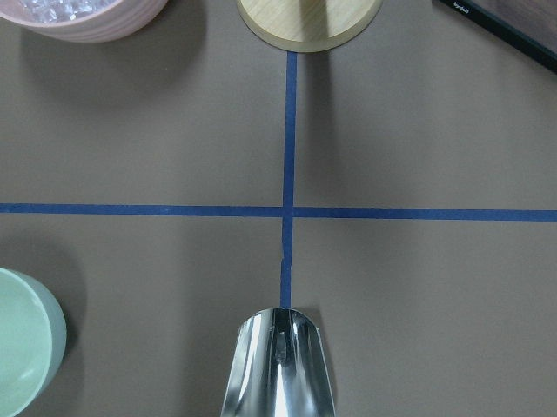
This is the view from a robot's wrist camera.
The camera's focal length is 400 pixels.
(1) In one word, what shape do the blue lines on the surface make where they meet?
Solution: Cross
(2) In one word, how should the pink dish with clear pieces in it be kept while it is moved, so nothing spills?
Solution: Level
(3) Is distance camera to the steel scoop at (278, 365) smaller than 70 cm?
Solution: Yes
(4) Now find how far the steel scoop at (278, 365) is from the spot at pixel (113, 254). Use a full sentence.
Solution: Going straight from the spot at pixel (113, 254) to the steel scoop at (278, 365) covers 19.3 cm.
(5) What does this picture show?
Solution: A grey surface marked with crossing blue lines, with a shiny metal scoop-like tool at the bottom and a few dishes and other objects around the edges.
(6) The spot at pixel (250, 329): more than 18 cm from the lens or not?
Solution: Yes
